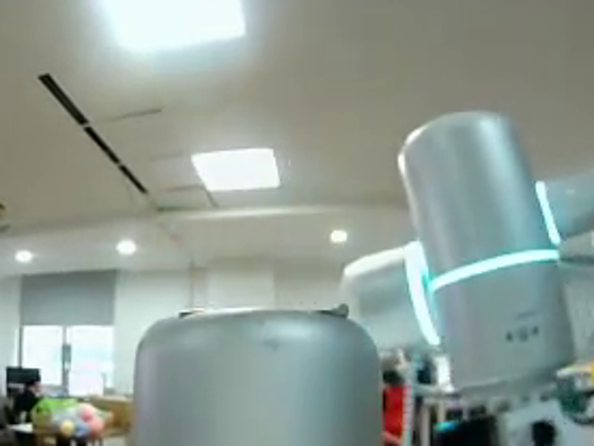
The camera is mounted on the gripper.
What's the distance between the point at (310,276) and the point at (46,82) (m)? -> 3.72
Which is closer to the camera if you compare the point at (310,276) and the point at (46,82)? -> point at (46,82)
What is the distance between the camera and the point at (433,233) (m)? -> 0.31
